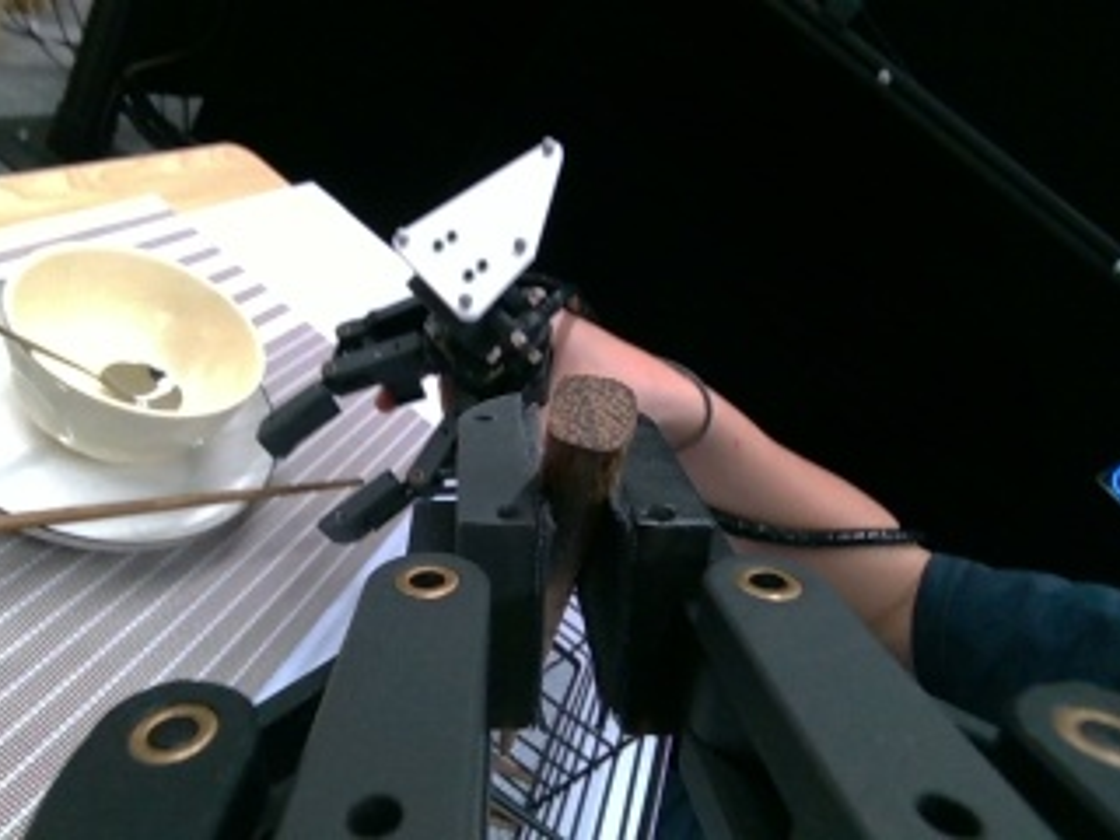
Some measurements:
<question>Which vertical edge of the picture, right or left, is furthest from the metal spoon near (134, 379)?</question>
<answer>right</answer>
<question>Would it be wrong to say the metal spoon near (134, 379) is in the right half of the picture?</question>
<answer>yes</answer>
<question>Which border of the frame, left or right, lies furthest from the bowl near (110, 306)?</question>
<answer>right</answer>
